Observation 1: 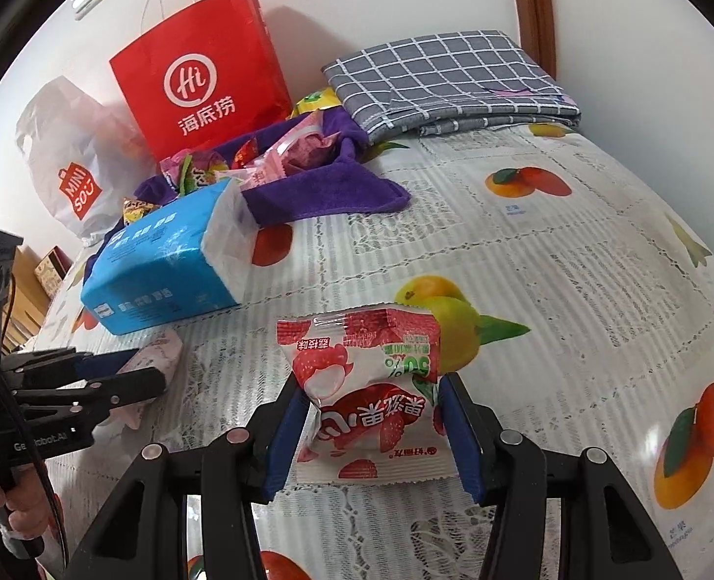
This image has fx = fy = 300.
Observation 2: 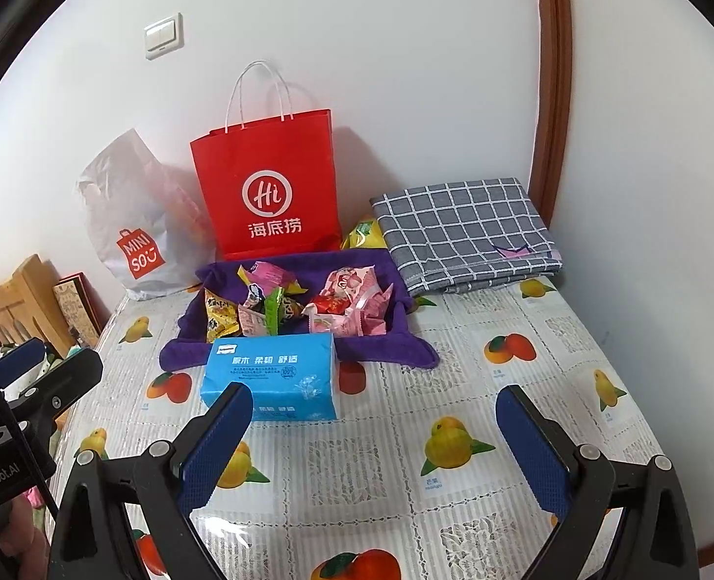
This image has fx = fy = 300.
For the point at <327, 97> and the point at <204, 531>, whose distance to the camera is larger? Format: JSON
{"result": "point at <327, 97>"}
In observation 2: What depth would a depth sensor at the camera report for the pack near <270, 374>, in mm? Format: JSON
{"result_mm": 304}
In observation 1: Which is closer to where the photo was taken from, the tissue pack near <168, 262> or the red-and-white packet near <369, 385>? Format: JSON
{"result": "red-and-white packet"}
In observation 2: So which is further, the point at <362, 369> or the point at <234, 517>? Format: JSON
{"result": "point at <362, 369>"}
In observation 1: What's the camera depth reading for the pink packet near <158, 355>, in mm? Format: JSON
{"result_mm": 162}
